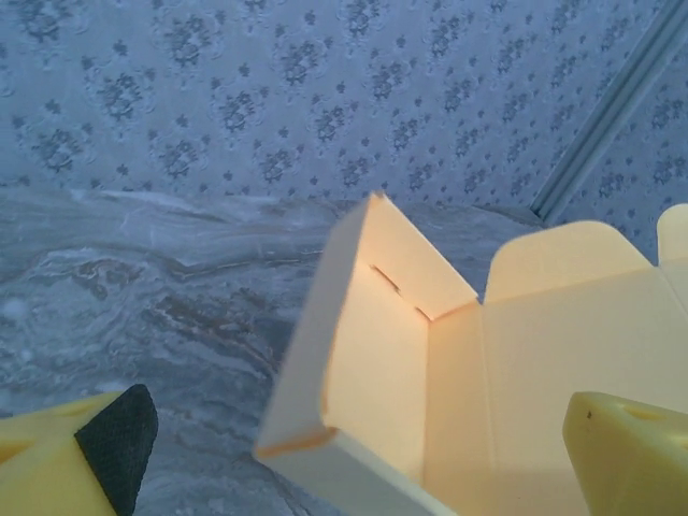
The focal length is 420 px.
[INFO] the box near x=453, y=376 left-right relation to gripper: right
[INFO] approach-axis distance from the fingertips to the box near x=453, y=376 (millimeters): 129
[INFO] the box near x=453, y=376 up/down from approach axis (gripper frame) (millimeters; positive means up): -100
